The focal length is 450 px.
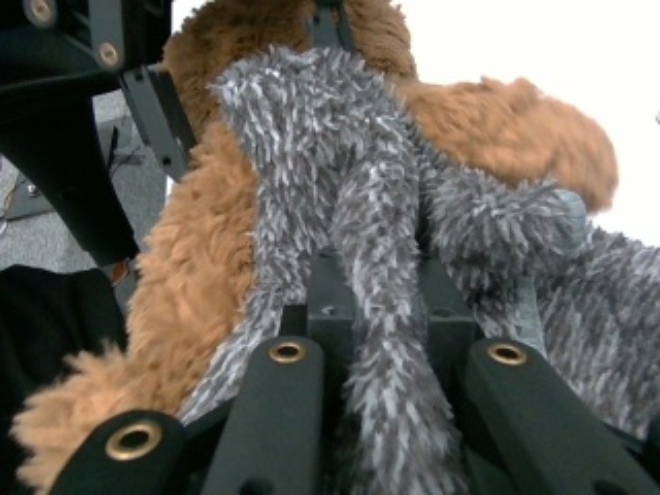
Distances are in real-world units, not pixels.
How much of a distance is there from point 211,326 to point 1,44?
38.1 centimetres

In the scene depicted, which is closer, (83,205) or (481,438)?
(481,438)

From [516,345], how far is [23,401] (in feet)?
0.994

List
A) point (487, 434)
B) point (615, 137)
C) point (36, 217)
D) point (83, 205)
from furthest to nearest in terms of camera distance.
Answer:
point (36, 217), point (83, 205), point (615, 137), point (487, 434)

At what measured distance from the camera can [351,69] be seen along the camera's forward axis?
113mm

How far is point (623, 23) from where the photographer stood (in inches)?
12.28

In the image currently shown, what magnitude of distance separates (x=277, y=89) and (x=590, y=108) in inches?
9.84

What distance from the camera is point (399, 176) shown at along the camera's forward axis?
94mm

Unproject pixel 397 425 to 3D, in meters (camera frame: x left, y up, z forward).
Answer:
(-0.009, -0.025, 0.064)

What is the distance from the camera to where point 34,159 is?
0.404 m

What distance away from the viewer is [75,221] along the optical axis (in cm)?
47.5

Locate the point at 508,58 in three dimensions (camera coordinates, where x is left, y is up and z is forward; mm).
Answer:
(-124, 131, 311)

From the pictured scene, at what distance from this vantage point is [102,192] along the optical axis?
1.521 feet

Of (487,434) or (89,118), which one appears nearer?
(487,434)

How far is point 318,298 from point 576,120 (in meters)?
0.104

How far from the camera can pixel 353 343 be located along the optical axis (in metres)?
0.076

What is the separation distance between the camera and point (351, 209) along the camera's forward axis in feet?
0.302

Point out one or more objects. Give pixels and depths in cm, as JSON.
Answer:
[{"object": "brown fur", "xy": [508, 128], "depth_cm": 13.7}, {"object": "grey garment", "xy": [374, 238], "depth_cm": 8.5}]
